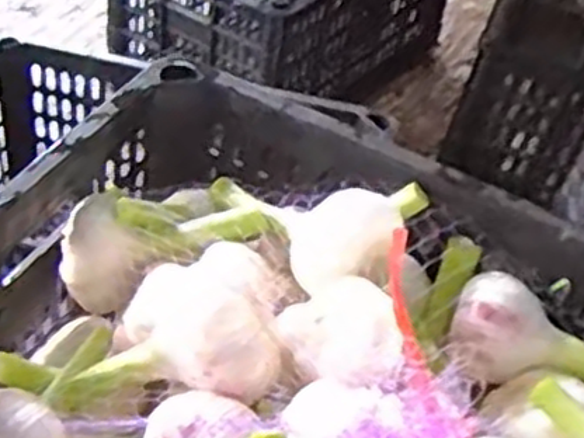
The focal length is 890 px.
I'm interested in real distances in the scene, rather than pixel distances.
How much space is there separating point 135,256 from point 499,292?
0.189 meters

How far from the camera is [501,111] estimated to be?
1101 mm

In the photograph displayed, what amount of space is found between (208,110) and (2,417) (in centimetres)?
23.7

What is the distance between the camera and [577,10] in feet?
3.308

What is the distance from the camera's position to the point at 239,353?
40.0 cm

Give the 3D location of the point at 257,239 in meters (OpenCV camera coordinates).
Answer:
(-0.021, 0.012, 0.514)

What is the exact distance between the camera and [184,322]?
414mm

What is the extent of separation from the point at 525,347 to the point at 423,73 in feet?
3.016

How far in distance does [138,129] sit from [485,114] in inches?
25.84

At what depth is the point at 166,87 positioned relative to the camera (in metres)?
0.534

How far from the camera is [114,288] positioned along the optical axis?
0.476 meters

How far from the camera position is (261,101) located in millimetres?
536

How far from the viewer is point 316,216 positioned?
0.484 m

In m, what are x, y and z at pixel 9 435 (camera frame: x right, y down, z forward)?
(-0.130, 0.101, 0.390)

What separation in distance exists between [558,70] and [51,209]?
719 mm

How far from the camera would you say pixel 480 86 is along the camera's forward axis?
110.0 centimetres

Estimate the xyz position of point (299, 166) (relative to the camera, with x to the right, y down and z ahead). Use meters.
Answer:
(0.002, -0.031, 0.545)
